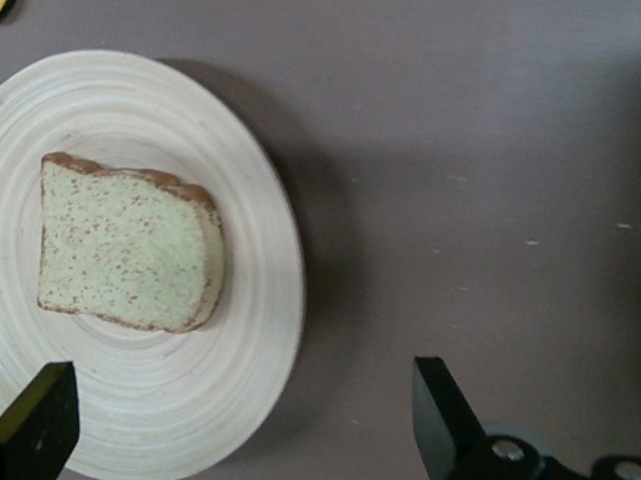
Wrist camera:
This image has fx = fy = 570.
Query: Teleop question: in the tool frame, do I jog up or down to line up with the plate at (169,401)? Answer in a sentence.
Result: You'd move down.
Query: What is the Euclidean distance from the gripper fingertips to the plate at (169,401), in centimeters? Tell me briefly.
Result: 26.6 centimeters from the fingertips.
